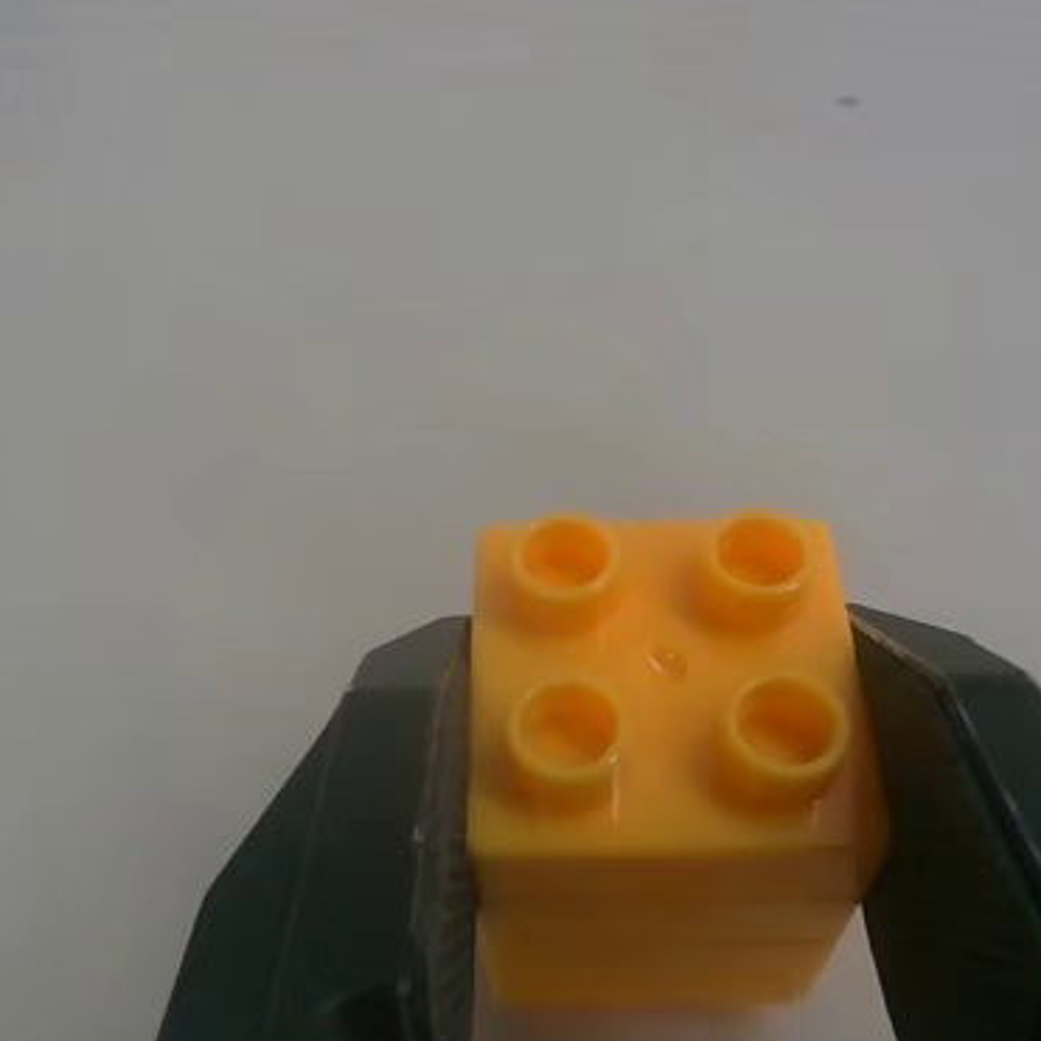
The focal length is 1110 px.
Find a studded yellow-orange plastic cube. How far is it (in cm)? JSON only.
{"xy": [669, 761], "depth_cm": 8.3}
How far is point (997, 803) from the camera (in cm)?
6.4
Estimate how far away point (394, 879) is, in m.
0.063
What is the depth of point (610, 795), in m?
0.081
